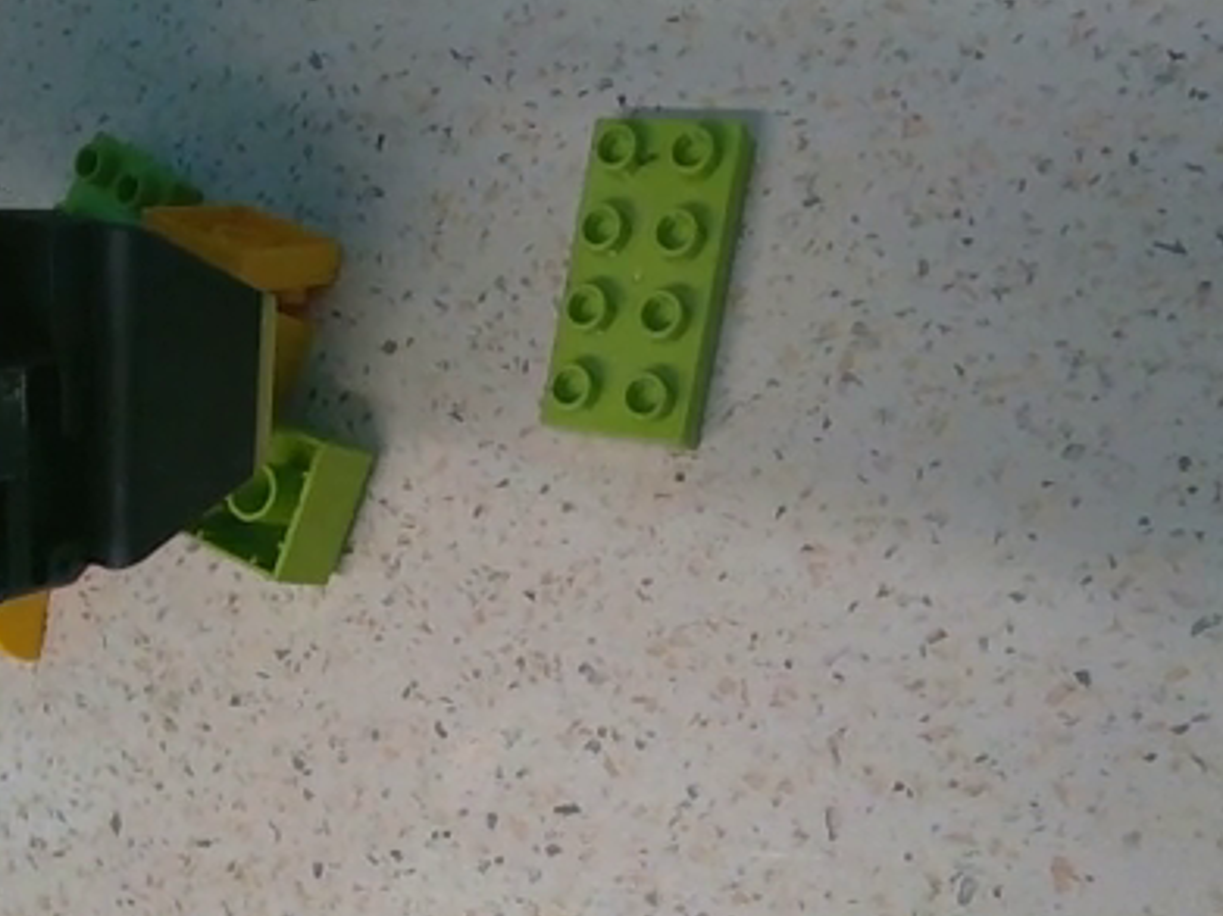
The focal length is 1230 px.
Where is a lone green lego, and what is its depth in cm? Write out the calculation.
Pixel: (645, 270)
Endpoints: (618, 436), (680, 114)
Span in the image = sqrt((680 - 618)^2 + (436 - 114)^2) = 328 px
Real span: about 6.4 cm
Depth = focal length * real span / span in the image = 1230 * 6.4 / 328 = 24.0 cm
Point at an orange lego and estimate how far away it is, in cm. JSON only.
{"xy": [254, 245], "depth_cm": 26.4}
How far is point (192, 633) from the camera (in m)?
0.298
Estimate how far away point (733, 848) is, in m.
0.239
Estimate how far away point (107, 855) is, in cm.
30.6
